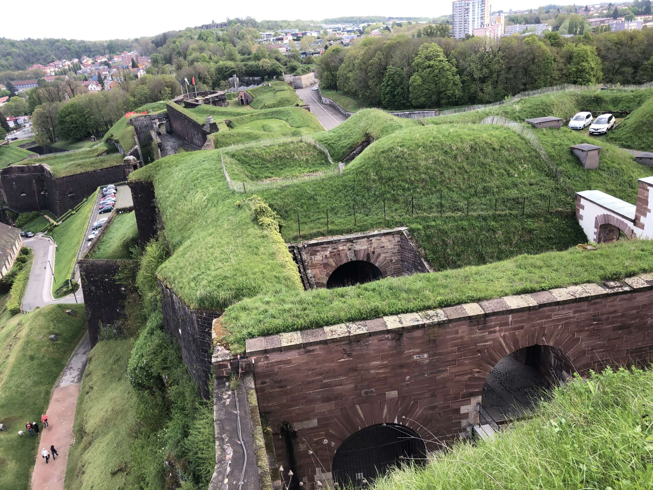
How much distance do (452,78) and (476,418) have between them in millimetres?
50448

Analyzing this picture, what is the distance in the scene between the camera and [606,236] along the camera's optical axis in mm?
18516

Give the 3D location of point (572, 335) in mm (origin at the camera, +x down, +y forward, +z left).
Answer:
(2128, 11672, -5789)

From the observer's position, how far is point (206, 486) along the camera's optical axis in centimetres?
1112

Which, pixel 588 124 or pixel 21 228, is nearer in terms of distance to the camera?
pixel 588 124

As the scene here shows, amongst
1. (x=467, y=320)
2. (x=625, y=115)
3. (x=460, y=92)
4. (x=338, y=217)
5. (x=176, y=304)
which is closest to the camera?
(x=467, y=320)

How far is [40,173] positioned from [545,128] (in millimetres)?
64273

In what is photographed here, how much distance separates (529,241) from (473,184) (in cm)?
356

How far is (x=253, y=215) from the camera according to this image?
741 inches

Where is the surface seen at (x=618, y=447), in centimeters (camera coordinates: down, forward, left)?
(259, 636, -374)

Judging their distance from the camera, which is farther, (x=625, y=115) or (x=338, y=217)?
(x=625, y=115)

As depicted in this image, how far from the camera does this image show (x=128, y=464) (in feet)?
57.5

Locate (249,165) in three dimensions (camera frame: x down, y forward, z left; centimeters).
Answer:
(-421, 2639, 409)

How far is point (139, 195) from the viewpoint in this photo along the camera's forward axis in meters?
28.2

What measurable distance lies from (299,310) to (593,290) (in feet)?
22.6

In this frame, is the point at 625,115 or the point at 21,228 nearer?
the point at 625,115

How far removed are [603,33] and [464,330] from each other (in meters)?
59.0

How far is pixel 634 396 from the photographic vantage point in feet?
24.6

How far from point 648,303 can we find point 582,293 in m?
1.73

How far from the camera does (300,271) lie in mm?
18094

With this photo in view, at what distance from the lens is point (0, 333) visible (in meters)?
36.5

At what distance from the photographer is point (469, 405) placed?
11.8 meters

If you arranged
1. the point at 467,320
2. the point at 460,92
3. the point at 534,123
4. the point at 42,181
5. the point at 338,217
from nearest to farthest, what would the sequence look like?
1. the point at 467,320
2. the point at 338,217
3. the point at 534,123
4. the point at 460,92
5. the point at 42,181
